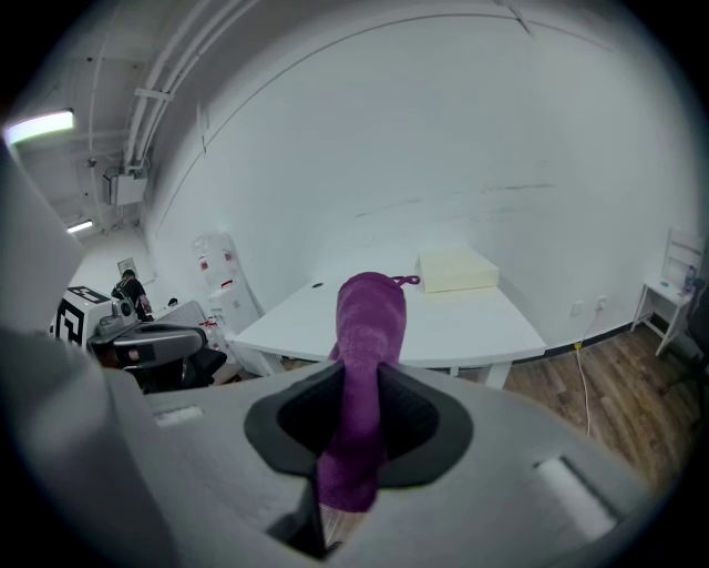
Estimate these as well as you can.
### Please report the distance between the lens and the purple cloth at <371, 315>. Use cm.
Around 10.9 cm

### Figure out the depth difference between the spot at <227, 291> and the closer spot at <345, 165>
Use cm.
Around 42.8 cm

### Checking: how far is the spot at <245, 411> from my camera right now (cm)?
Around 4.3 cm

